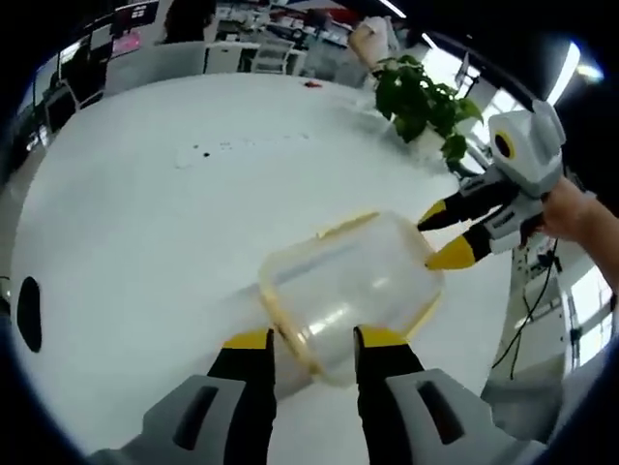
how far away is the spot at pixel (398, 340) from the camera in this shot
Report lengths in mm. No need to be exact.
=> 85 millimeters.
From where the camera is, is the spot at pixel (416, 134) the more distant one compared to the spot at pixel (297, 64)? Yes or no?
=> No.
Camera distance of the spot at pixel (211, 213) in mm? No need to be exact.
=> 223 millimeters.
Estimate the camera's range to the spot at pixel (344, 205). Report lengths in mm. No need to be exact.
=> 308 millimeters.
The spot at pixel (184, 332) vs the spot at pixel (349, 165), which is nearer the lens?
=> The spot at pixel (184, 332).
